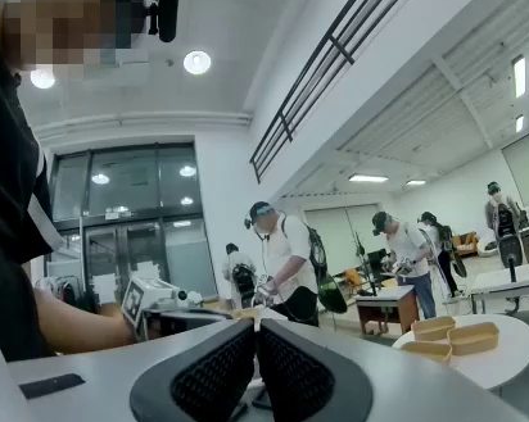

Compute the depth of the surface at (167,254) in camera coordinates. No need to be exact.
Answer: Roughly 353 centimetres.
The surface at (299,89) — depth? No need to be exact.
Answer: Roughly 283 centimetres.
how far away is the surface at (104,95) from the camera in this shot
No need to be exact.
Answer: Roughly 307 centimetres.
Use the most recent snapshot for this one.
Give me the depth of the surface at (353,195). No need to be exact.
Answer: Roughly 590 centimetres.
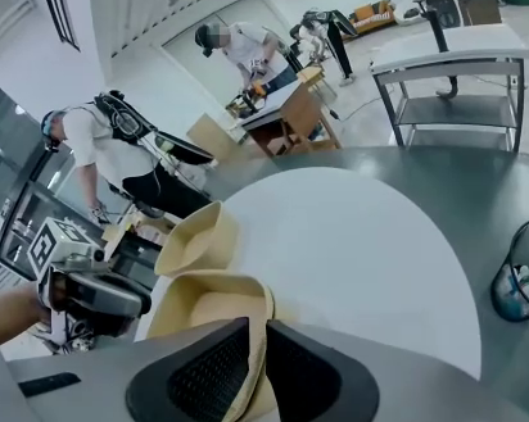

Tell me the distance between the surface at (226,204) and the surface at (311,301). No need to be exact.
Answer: Roughly 27 centimetres.
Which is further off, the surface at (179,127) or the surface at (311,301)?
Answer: The surface at (179,127).
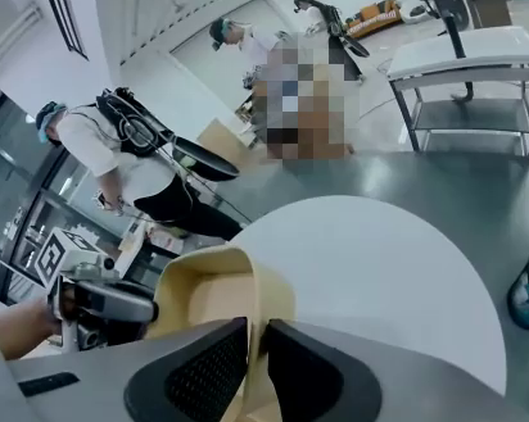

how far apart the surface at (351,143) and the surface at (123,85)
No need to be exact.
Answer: Roughly 367 centimetres.
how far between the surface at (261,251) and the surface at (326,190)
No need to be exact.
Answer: Roughly 110 centimetres.
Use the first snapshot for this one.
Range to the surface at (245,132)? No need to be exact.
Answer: Roughly 497 centimetres.
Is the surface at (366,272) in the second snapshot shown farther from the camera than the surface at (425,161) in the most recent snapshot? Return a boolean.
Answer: False
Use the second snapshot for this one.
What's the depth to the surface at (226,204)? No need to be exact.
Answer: Roughly 38 centimetres.
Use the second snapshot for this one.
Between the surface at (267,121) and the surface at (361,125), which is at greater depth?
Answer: The surface at (361,125).
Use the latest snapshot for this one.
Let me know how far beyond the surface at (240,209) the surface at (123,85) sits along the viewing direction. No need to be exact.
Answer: Roughly 54 centimetres.
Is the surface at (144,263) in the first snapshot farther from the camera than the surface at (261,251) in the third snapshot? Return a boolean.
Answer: True
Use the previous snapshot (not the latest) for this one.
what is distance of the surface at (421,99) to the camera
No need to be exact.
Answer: Roughly 90 centimetres.
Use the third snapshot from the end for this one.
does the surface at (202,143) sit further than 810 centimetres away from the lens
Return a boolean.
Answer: False
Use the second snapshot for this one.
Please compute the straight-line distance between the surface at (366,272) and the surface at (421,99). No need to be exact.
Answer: Roughly 135 centimetres.
